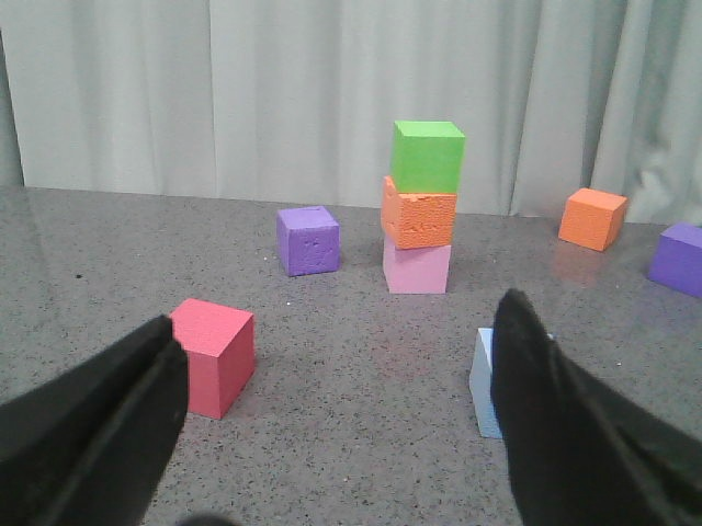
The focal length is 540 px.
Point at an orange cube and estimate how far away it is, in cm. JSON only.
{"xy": [593, 216], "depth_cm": 70.1}
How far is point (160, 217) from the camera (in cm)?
74.1
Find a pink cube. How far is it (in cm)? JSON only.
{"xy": [215, 333], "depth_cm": 41.2}
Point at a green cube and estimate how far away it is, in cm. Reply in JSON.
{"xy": [428, 148], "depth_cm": 51.9}
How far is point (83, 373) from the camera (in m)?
0.080
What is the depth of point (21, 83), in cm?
76.0
